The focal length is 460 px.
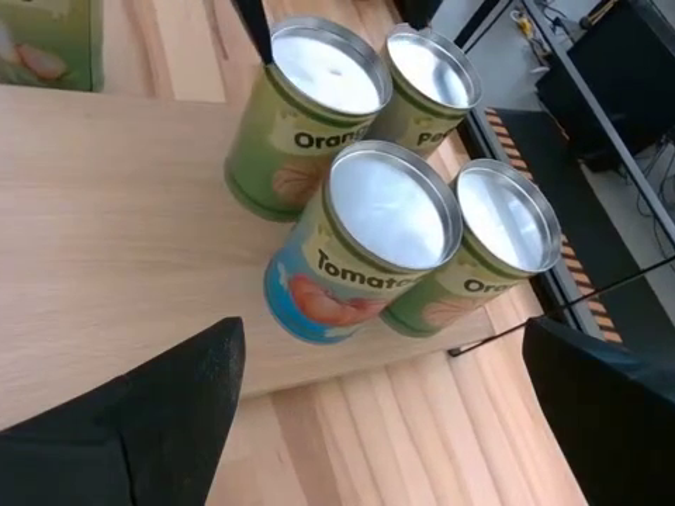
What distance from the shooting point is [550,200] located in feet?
6.229

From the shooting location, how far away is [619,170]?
222.4cm

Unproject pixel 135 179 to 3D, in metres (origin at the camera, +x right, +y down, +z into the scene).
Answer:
(-0.115, -0.042, 0.264)

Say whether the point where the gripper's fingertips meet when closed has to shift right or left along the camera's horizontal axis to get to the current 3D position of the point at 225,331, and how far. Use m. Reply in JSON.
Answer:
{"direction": "left", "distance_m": 0.037}

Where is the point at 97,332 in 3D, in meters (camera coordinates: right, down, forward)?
(-0.112, 0.037, 0.215)

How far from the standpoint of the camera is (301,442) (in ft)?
0.901

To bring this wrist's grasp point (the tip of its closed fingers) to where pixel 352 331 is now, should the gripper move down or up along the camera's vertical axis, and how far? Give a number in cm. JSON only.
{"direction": "down", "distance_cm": 2.5}

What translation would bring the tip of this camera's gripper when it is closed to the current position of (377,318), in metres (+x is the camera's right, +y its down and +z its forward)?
(0.012, 0.021, 0.174)

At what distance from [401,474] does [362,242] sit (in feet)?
0.603

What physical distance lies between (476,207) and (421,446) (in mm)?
174

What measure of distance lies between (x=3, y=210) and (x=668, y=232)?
32.6cm

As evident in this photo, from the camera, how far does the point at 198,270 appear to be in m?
0.251

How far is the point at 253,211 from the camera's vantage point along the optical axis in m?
0.284

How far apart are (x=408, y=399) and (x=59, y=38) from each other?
0.316 meters

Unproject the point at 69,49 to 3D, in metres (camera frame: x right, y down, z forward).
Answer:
(-0.163, -0.124, 0.280)

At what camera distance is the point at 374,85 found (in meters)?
0.240

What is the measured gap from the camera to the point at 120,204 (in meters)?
0.252

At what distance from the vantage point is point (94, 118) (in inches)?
10.70

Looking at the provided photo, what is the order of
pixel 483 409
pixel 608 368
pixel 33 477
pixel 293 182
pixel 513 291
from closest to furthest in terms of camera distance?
1. pixel 33 477
2. pixel 608 368
3. pixel 293 182
4. pixel 483 409
5. pixel 513 291

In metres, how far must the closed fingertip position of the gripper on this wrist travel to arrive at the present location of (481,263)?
0.119

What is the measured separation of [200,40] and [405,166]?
0.276 meters

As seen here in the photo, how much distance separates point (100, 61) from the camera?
12.39 inches

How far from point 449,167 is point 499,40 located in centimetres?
236.5

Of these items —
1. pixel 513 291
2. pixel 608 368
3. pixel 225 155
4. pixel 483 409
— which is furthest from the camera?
pixel 513 291

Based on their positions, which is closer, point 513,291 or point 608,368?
point 608,368

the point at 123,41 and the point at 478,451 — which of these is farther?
the point at 123,41

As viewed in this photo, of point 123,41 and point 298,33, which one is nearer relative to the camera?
point 298,33
